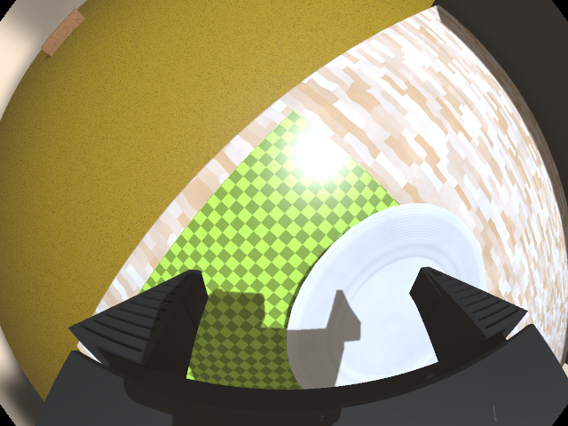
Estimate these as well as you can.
[INFO] sensor-to-point at x=300, y=326 distance: 15.5 cm
[INFO] lens-to-plate at x=372, y=299 distance: 16.6 cm
[INFO] depth to the point at x=239, y=72: 80.4 cm
